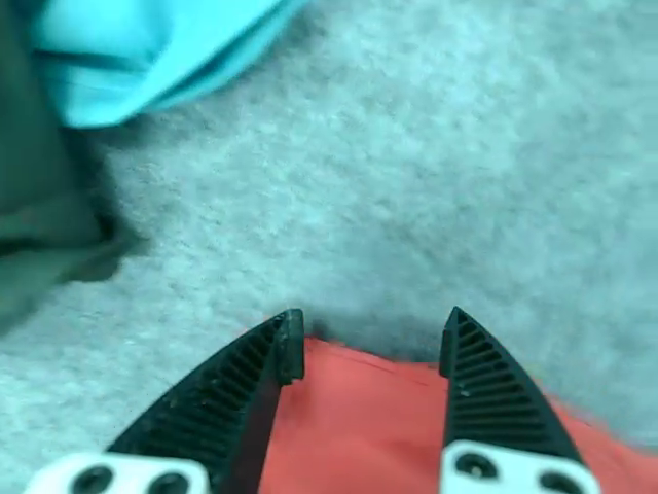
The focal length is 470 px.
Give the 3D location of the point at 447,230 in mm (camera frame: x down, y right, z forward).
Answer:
(-4, 41, 147)

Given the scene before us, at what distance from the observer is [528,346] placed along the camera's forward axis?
0.534ft

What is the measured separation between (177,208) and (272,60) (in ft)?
0.169

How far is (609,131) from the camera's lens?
139 mm

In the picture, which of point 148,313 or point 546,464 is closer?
point 546,464

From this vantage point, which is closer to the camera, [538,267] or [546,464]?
[546,464]

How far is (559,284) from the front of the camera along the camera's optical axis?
0.509 ft

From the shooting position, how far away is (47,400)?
16.2 cm

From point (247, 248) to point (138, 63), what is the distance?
0.195 feet

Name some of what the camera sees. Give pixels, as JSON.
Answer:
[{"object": "red shirt", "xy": [360, 437]}]

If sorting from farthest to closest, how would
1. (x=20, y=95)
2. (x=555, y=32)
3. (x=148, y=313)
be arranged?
(x=148, y=313) → (x=555, y=32) → (x=20, y=95)

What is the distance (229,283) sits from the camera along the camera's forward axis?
0.493 feet

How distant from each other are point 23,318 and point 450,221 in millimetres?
140

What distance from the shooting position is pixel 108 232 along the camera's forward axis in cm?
14.2

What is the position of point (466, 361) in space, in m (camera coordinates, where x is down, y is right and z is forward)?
(0.027, 0.033, 0.106)

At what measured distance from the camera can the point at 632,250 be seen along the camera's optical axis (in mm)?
152

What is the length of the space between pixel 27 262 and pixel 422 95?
0.109 meters

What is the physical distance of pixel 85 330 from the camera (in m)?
0.154
